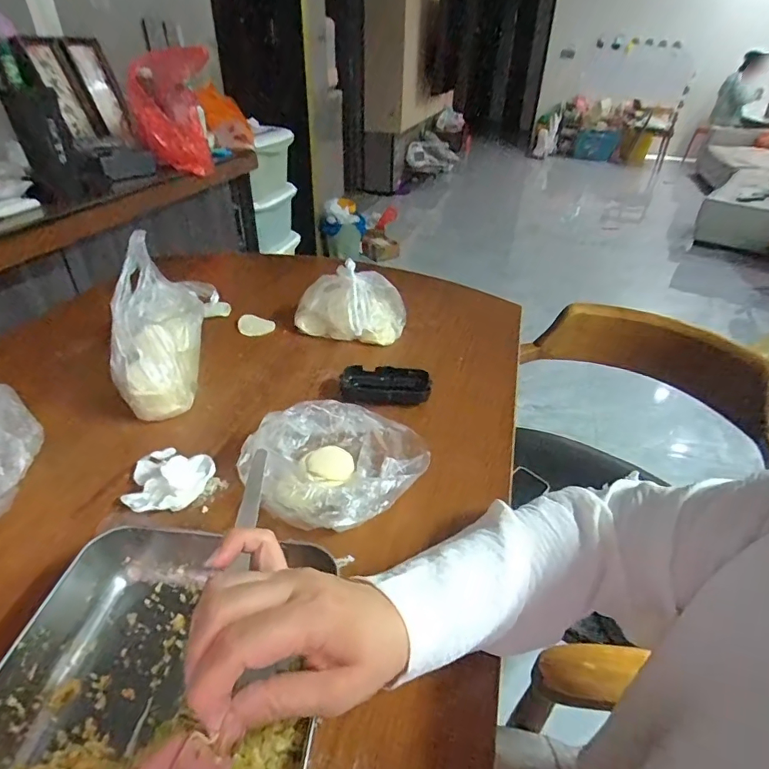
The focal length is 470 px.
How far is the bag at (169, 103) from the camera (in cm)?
110.2
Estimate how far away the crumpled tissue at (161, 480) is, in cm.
45.4
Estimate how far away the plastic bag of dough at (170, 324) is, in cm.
56.9
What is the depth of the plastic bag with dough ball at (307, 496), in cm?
47.4
